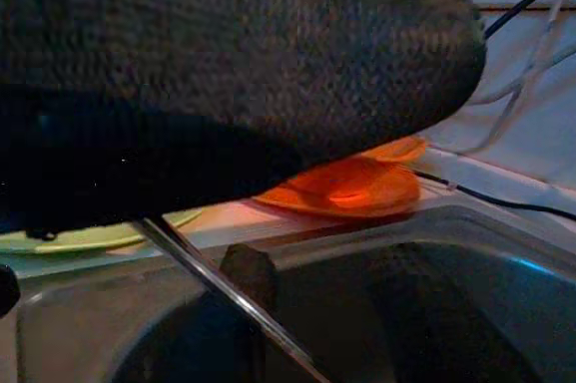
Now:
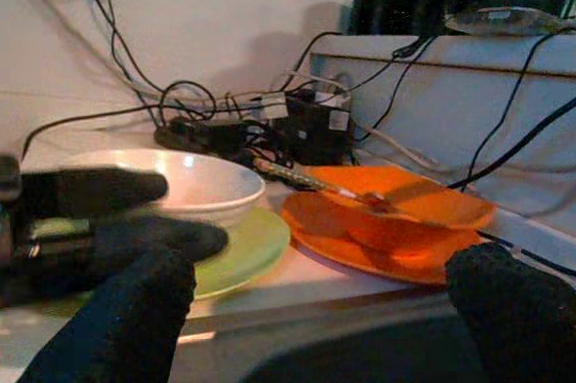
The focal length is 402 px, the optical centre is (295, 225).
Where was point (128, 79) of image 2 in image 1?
hidden
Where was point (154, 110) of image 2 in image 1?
hidden
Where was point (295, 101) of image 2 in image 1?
hidden
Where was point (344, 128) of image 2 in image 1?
hidden
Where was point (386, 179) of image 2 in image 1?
hidden
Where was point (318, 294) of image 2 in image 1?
[253, 237]
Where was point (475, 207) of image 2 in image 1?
[409, 146]
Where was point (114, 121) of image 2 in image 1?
hidden
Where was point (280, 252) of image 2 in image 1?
hidden
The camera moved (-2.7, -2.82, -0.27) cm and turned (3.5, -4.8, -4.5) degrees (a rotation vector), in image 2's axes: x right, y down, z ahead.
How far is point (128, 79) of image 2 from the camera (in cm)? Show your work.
Match in image 1: hidden, so can't triangulate
Depth by eye ≈ 73.6 cm
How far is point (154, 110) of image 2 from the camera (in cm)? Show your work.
Match in image 1: hidden, so can't triangulate
Depth by eye ≈ 76.3 cm
